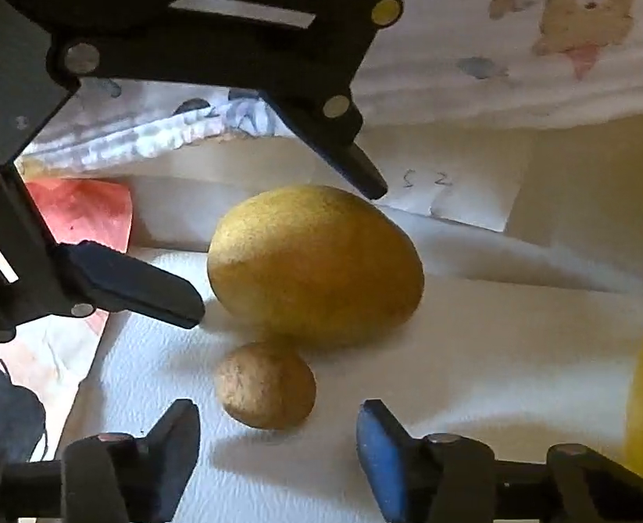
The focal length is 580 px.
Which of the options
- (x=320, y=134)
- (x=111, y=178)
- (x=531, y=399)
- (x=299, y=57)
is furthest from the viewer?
(x=111, y=178)

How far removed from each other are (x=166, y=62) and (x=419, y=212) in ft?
0.40

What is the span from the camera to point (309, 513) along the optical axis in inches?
5.86

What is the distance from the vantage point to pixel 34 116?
11.2 cm

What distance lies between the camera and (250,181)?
21.0cm

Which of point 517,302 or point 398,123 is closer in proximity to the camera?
point 398,123

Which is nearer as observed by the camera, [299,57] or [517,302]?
[299,57]

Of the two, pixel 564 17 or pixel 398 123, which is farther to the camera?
pixel 398 123

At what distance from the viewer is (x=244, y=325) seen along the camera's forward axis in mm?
198

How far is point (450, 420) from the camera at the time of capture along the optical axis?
17.5 centimetres

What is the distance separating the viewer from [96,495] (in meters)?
0.07

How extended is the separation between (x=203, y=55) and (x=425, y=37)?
0.06 meters

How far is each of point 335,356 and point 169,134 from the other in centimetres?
9.0

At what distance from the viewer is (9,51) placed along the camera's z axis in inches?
3.84

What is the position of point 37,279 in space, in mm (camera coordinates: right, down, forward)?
(-80, 5, 151)

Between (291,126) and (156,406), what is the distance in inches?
3.65

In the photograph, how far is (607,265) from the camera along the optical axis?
220 mm

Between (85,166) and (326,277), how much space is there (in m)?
0.09

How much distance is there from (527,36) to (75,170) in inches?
5.91

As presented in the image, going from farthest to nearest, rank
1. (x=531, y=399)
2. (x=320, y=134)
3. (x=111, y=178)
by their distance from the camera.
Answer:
(x=111, y=178)
(x=531, y=399)
(x=320, y=134)

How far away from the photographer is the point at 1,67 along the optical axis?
0.10m

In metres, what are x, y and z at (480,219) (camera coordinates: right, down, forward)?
(0.059, -0.016, 0.212)

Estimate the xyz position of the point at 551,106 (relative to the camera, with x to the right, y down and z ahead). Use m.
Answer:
(0.068, -0.045, 0.157)
